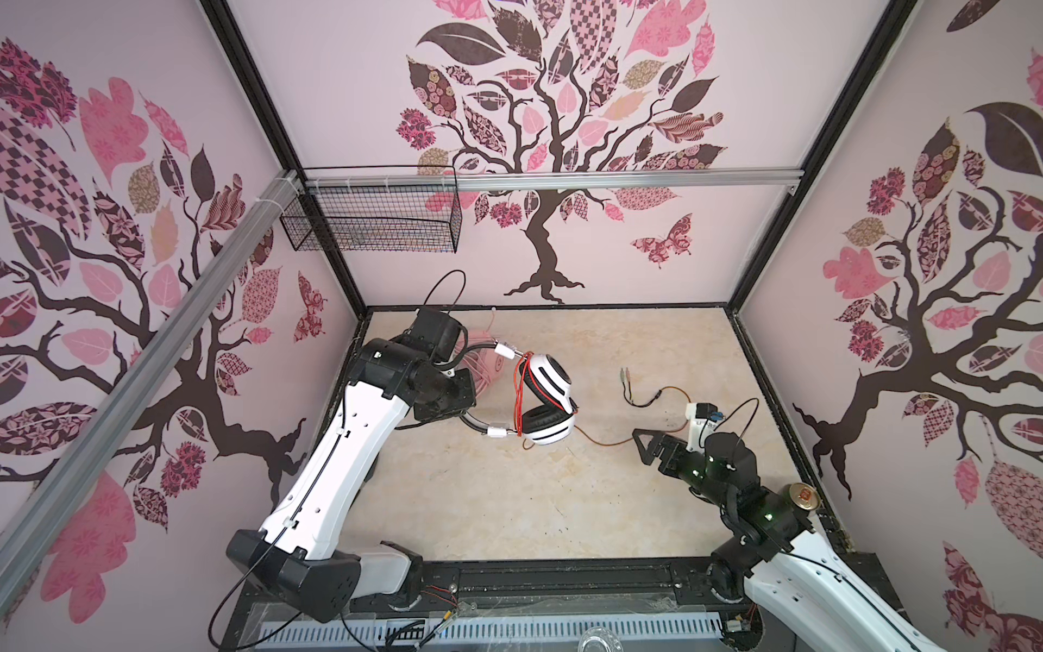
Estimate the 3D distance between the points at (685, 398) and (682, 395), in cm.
1.2
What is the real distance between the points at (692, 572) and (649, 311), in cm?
72.2
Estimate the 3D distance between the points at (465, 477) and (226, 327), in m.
0.559
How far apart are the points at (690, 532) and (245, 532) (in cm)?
77.9
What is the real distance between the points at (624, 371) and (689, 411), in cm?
35.2
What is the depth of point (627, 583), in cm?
77.2
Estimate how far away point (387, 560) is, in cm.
58.8
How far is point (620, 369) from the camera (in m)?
1.088
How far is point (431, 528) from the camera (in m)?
0.834
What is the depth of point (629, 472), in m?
0.906
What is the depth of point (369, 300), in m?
1.279
